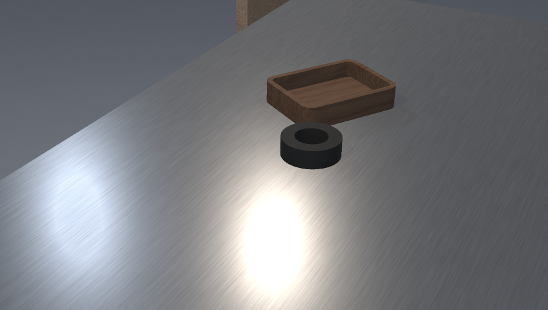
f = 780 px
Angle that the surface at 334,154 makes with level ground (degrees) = 90
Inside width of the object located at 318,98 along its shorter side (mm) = 75
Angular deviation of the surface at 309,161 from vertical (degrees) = 0
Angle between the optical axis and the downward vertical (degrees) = 61
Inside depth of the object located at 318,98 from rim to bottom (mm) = 18
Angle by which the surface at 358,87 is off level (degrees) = 0
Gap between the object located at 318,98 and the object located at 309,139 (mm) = 20
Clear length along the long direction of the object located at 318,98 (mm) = 103
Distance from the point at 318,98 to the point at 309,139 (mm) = 94
